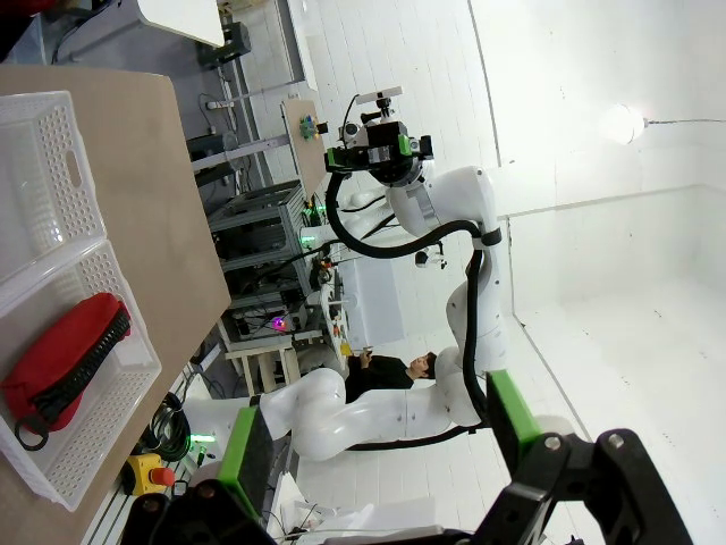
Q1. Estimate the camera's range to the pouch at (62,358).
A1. Approximately 363 millimeters

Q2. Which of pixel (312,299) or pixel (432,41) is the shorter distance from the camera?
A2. Pixel (312,299)

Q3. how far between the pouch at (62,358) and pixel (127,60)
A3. Approximately 2347 millimeters

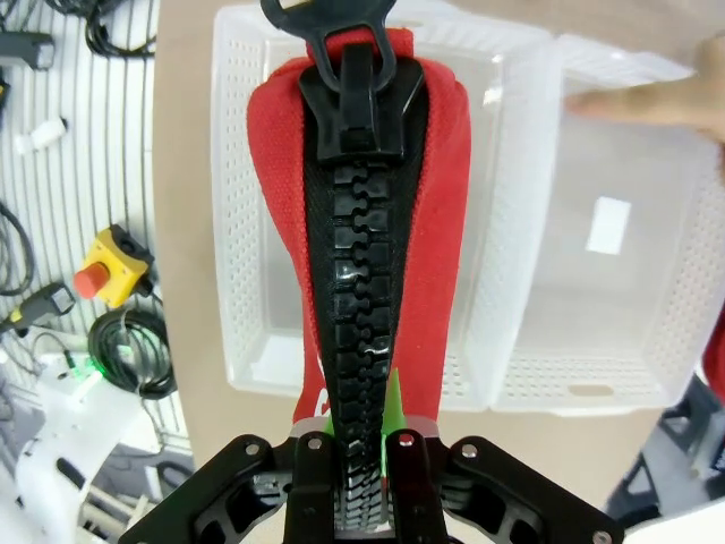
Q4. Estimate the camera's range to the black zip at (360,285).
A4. Approximately 90 millimeters

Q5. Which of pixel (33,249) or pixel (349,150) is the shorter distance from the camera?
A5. Pixel (349,150)

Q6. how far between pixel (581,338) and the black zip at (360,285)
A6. Approximately 355 millimeters

